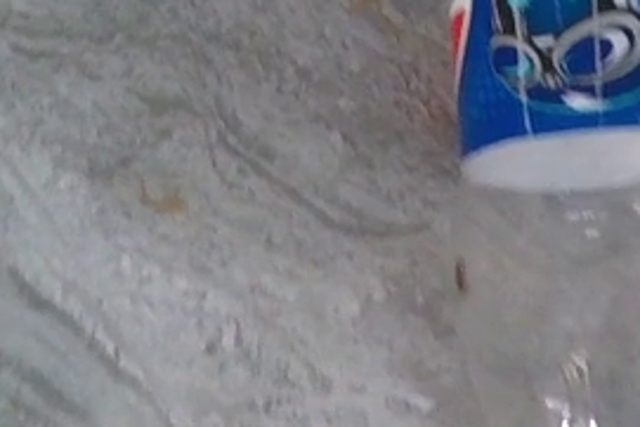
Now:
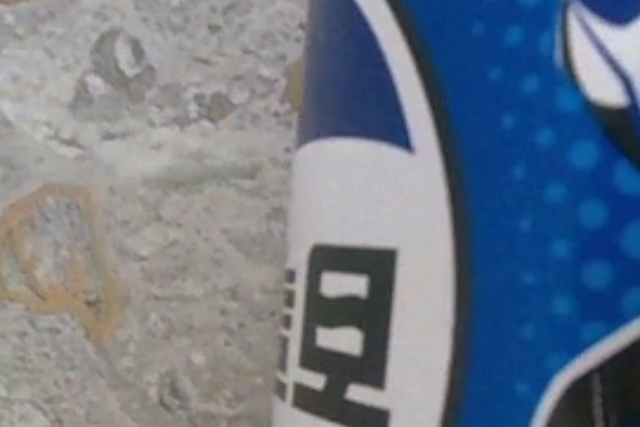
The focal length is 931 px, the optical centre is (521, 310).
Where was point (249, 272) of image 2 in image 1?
out of view
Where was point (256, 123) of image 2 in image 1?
out of view
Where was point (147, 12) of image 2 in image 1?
out of view
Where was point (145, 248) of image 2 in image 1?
out of view
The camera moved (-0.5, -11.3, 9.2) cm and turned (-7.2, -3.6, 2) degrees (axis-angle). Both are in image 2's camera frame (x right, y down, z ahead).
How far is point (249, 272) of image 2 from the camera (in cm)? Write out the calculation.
Match in image 1: out of view, so can't triangulate
Estimated depth ≈ 10.3 cm
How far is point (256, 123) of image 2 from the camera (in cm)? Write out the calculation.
Match in image 1: out of view, so can't triangulate
Estimated depth ≈ 10.3 cm
